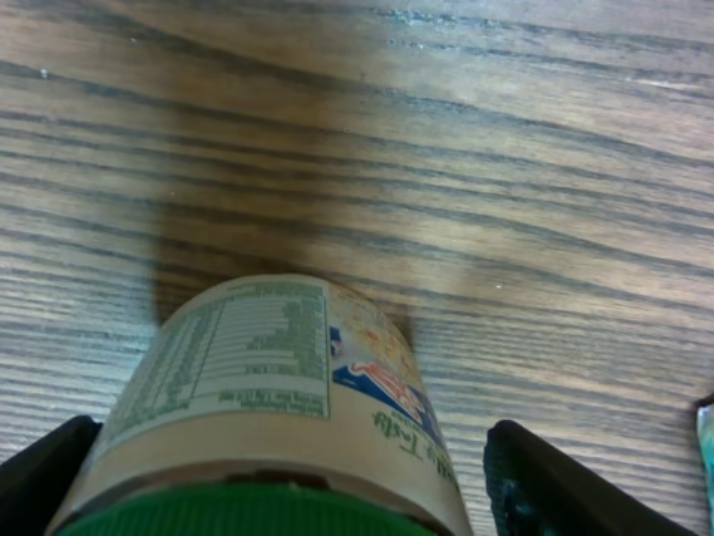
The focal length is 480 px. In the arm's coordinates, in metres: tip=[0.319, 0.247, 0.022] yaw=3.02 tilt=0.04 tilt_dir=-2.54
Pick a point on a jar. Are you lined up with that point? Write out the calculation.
Jar: at (268, 389)
Going straight down, the gripper lands at: (304, 360)
Gap right in the image ≈ -0.006 m
Gap up in the image ≈ 0.023 m (measured parallel to the ground, though from here the point appears below the landing spot)
Image right, in the arm's axes = (cos(yaw), sin(yaw)) = (cos(3.02), sin(3.02)) = (-0.993, 0.121)
Image up, in the arm's axes = (-sin(yaw), cos(yaw)) = (-0.121, -0.993)
Move = gap right × image right + gap up × image up = -0.006 × (-0.993, 0.121) + 0.023 × (-0.121, -0.993) = (0.003, -0.024) m
Goal = tip + move = (0.319, 0.247) + (0.003, -0.024) = (0.322, 0.223) m
Distance to move = √(0.003² + (-0.024)²) = 0.024 m
Lined up (within 0.02 m)? 0.024 ≥ 0.02, so no
